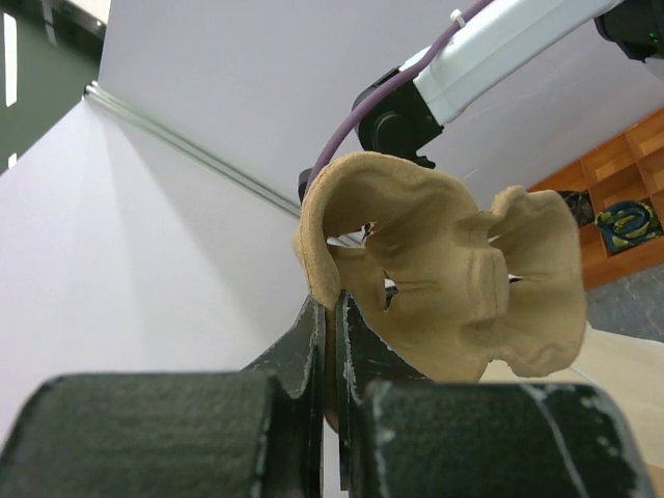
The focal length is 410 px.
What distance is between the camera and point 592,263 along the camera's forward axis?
65.9cm

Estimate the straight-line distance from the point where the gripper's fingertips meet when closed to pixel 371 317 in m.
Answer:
0.035

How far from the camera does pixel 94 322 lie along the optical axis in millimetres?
694

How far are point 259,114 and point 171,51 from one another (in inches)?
7.91

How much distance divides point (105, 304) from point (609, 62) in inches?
37.46

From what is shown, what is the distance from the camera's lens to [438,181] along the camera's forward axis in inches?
6.82

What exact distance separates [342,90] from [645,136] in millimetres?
549

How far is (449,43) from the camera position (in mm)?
332

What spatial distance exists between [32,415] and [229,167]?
992 millimetres

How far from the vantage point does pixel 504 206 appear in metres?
0.195

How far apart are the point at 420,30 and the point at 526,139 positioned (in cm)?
30.1

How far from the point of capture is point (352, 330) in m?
0.106

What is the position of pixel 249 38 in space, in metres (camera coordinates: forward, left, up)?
(0.736, 0.161, 0.386)

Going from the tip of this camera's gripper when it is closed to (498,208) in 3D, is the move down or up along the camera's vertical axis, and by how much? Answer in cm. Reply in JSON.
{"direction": "up", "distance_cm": 3.9}

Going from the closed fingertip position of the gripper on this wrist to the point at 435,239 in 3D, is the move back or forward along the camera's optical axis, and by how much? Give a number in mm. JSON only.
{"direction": "forward", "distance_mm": 39}

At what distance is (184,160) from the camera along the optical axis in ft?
3.057

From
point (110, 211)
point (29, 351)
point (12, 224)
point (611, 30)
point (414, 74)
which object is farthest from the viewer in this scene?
point (110, 211)

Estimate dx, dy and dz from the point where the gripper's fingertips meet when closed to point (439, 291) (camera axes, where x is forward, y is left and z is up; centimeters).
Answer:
(3.8, -4.8, 0.0)

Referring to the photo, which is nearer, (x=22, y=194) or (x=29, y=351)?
(x=29, y=351)

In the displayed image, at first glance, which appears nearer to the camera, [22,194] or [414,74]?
[414,74]

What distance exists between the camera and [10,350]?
61.5 cm

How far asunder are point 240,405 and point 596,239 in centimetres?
82.3

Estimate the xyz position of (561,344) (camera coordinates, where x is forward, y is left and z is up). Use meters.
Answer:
(0.206, -0.114, -0.048)

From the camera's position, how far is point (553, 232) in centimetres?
20.7

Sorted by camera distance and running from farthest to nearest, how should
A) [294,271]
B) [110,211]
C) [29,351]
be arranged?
[294,271] → [110,211] → [29,351]

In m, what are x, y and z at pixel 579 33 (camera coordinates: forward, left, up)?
(0.637, -0.382, 0.344)
